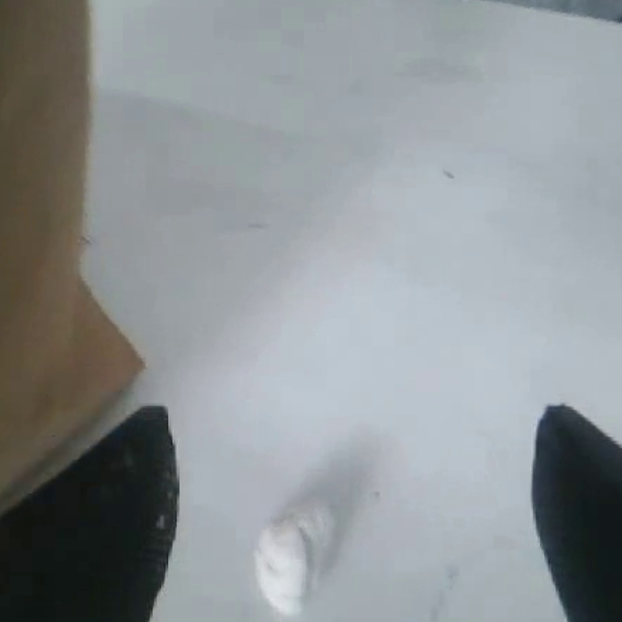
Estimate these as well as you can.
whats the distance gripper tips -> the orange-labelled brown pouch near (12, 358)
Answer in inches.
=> 3.7 inches away.
